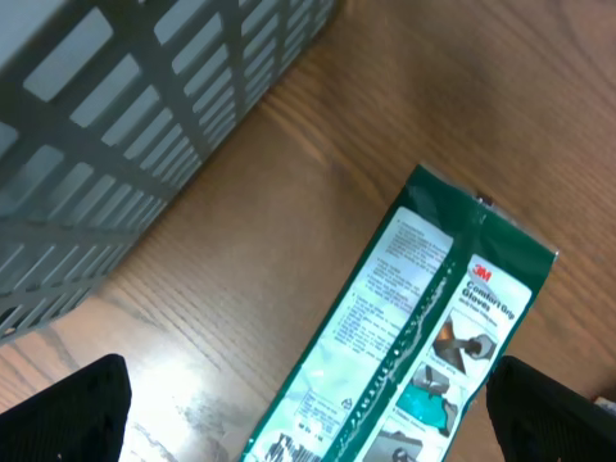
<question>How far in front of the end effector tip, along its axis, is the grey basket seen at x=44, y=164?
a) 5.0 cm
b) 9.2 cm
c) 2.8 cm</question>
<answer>a)</answer>
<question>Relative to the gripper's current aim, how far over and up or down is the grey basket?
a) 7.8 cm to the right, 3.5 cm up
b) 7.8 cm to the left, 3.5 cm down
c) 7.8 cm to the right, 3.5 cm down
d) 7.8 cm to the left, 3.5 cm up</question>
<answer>d)</answer>
